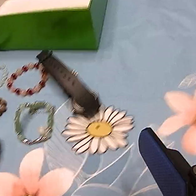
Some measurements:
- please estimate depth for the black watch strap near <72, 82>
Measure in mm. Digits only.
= 209
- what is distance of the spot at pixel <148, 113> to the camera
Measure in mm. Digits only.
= 214
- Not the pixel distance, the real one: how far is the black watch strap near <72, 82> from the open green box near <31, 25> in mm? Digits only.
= 111
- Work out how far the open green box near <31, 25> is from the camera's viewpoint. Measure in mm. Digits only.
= 245
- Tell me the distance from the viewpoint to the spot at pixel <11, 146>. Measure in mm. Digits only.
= 205
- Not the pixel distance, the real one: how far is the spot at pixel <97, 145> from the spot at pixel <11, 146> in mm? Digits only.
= 99
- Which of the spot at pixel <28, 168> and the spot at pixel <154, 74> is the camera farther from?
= spot at pixel <154, 74>
